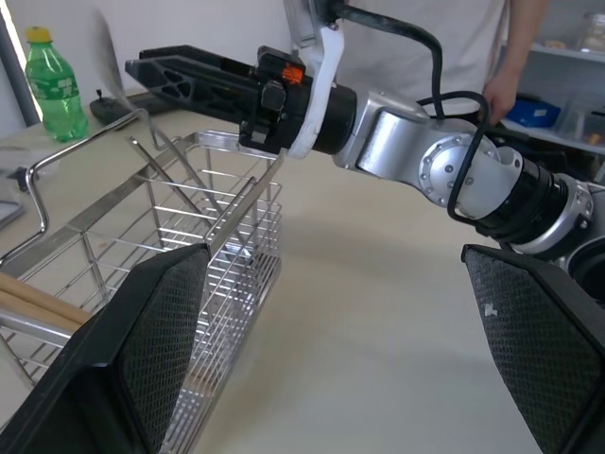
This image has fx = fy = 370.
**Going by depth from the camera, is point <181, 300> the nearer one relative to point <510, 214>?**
Yes

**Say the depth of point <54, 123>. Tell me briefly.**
Relative to the camera, point <54, 123> sits at a depth of 22.2 inches.

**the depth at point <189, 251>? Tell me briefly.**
Point <189, 251> sits 3.6 inches from the camera.

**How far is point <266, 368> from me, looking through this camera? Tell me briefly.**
Point <266, 368> lies at roughly 11.4 inches from the camera.

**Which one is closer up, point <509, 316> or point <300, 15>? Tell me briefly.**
Weighing point <509, 316> against point <300, 15> for camera distance, the nearer is point <509, 316>.

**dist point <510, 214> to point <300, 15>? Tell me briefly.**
The estimated distance from point <300, 15> to point <510, 214> is 7.3 inches.

